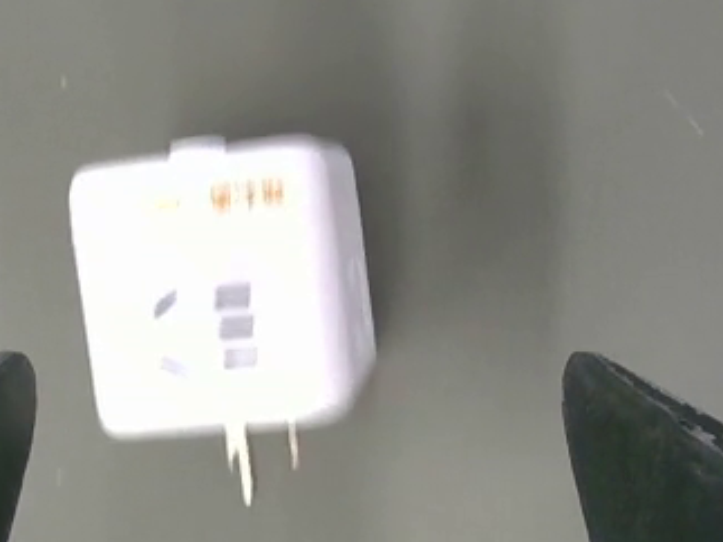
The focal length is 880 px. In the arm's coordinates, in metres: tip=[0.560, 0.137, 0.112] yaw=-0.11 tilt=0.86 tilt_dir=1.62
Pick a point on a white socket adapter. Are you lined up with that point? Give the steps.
White socket adapter: at (224, 290)
Where the gripper would land if lowered vertically: (326, 347)
Gap right in the picture ≈ -0.021 m
Gap up in the picture ≈ 0.012 m
Picture right, in the arm's axes = (cos(yaw), sin(yaw)) = (cos(-0.11), sin(-0.11)) = (0.994, -0.110)
Picture up, in the arm's axes = (-sin(yaw), cos(yaw)) = (0.110, 0.994)
Move = gap right × picture right + gap up × picture up = -0.021 × (0.994, -0.110) + 0.012 × (0.110, 0.994) = (-0.020, 0.014) m
New position = tip + move = (0.560, 0.137) + (-0.020, 0.014) = (0.540, 0.151) m
Distance to move = √((-0.020)² + 0.014²) = 0.024 m
Lined up (within 0.02 m)? 0.024 ≥ 0.02, so no
